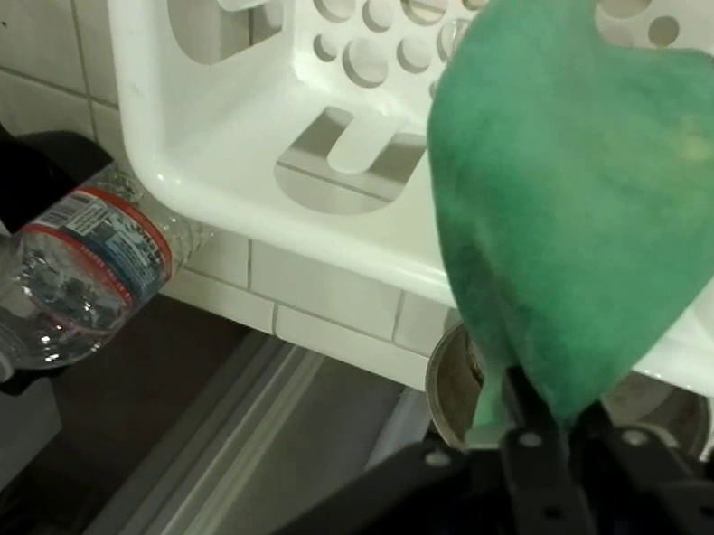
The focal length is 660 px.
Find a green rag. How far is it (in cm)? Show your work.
Position in the image: (608, 150)
Endpoints: (428, 126), (687, 307)
Apparent size = √((687 - 428)² + (307 - 126)²) = 316 px
Real size ≈ 6.8 cm
Distance = focal length · real size / apparent size = 660 · 6.8 / 316 = 14.2 cm
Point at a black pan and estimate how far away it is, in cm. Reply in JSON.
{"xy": [38, 164], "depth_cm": 40.1}
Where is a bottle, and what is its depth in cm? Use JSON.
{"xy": [89, 260], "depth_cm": 30.1}
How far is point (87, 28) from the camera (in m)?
0.38
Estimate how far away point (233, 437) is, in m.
1.32
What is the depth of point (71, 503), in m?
2.54
